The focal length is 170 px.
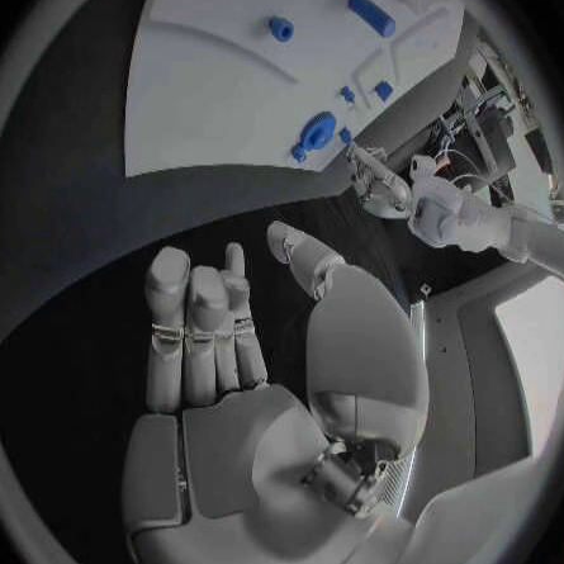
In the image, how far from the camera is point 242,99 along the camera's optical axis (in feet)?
0.402

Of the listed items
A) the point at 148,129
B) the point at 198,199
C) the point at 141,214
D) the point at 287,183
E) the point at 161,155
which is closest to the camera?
the point at 148,129

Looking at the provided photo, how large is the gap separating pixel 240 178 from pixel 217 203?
5.6 cm

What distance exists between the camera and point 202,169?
178 mm

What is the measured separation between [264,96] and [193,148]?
83mm

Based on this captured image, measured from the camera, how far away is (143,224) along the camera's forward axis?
0.181 meters

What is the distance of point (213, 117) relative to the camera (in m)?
0.122

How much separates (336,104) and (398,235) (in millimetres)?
3266

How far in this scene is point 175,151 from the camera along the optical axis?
4.99 inches

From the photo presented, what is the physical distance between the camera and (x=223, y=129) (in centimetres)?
14.3

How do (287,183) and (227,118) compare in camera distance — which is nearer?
(227,118)

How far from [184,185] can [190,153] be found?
0.049 m

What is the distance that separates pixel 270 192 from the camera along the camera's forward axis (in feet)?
1.187

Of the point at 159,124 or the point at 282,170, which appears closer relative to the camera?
the point at 159,124

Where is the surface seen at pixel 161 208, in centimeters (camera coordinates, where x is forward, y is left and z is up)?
(18.3, 15.7, 8.0)

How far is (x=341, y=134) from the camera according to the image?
0.262 meters

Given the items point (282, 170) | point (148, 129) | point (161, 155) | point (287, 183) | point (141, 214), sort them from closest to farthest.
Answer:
point (148, 129), point (161, 155), point (141, 214), point (282, 170), point (287, 183)

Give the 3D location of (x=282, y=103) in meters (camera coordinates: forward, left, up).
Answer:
(0.151, -0.003, 0.158)

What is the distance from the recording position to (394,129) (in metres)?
0.370

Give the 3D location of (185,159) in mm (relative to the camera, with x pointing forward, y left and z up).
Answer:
(143, 98, 104)

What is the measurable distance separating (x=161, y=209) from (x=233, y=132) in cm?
12.5

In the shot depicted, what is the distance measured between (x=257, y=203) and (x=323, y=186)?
0.291 meters
